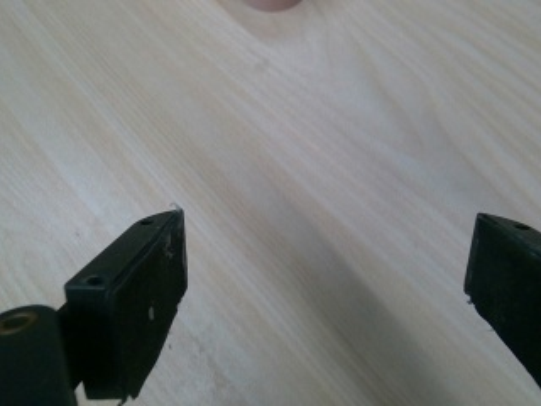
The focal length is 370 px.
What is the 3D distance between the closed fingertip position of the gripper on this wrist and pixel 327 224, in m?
0.05

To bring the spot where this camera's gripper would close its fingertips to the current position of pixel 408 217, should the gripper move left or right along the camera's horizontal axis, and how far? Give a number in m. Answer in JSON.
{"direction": "right", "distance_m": 0.047}

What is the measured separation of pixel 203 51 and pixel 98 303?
0.16 m

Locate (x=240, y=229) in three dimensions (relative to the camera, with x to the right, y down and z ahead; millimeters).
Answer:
(-13, 12, 168)

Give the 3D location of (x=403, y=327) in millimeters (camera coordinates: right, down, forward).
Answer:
(56, 53, 152)

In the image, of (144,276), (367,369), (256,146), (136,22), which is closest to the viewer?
(144,276)

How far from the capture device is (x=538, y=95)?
6.58 inches

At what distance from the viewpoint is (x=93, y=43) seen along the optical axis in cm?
19.7

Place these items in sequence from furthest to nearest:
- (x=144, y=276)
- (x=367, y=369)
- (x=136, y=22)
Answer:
(x=136, y=22) > (x=367, y=369) > (x=144, y=276)

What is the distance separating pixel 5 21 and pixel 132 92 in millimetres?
87

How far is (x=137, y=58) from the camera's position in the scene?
192mm

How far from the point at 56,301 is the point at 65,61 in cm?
12.2

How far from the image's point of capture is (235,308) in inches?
6.33

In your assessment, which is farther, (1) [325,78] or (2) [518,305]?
(1) [325,78]

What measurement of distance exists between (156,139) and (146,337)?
0.403 feet

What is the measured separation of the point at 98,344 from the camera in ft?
0.22

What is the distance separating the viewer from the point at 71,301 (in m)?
0.07

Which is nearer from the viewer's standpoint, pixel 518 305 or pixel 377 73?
pixel 518 305

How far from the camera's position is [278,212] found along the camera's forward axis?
0.17 metres

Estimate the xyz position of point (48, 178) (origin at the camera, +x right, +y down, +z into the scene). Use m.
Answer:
(-0.107, -0.012, 0.182)

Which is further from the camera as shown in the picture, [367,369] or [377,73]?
[377,73]

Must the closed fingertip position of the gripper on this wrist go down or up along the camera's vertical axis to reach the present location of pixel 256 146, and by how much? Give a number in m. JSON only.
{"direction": "up", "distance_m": 0.035}

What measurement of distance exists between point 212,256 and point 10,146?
4.62 inches

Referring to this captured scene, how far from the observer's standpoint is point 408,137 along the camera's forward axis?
16.8 cm

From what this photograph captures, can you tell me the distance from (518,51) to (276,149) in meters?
0.13

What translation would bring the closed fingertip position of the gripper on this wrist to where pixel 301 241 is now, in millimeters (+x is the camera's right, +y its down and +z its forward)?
(-1, 8, 52)

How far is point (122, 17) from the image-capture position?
198 millimetres
